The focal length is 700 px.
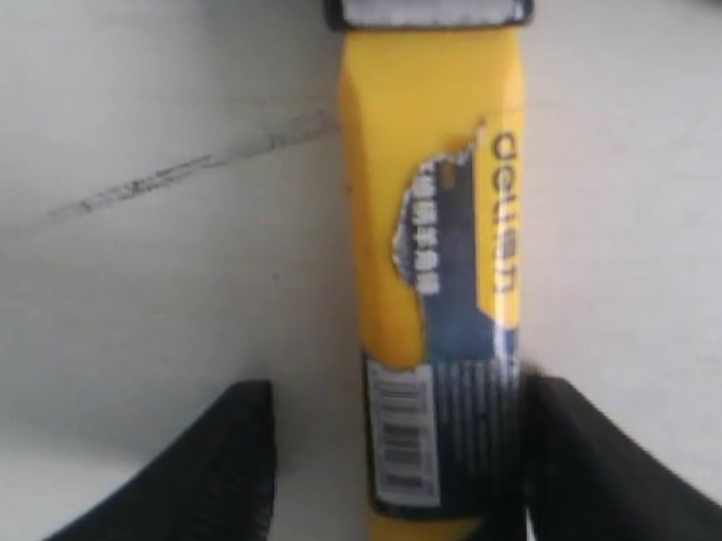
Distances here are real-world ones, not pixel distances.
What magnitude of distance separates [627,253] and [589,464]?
0.039m

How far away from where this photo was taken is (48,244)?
115 millimetres

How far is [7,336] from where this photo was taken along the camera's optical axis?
12.0 cm

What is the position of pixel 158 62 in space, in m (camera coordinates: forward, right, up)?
(0.105, -0.030, 0.031)

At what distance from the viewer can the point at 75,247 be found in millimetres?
115

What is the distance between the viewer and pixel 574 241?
11.2 centimetres

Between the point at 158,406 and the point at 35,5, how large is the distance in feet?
0.216

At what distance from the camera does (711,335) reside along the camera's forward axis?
11.7 centimetres

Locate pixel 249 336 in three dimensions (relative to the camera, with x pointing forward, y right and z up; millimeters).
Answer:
(119, -19, -11)

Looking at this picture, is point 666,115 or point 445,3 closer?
point 445,3

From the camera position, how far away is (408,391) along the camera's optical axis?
99 mm

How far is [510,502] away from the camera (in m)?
0.106

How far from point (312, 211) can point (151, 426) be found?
4.8cm

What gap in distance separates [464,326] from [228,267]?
41 mm

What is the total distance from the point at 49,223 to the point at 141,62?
0.097 ft

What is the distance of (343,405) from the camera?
4.83 inches

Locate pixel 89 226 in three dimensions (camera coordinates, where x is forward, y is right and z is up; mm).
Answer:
(114, -43, 7)

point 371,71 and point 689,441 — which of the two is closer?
point 371,71

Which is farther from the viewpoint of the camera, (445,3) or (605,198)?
(605,198)

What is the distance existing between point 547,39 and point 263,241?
0.175ft

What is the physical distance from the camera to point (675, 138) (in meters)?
0.106
